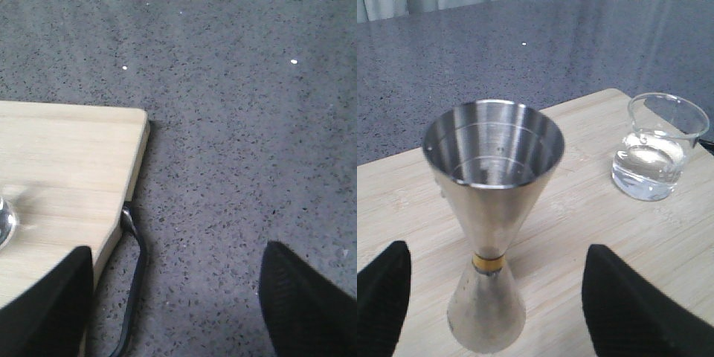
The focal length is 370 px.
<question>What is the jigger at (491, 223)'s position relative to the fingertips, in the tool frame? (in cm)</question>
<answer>left by 0.2 cm, up by 1.3 cm, forward by 0.6 cm</answer>
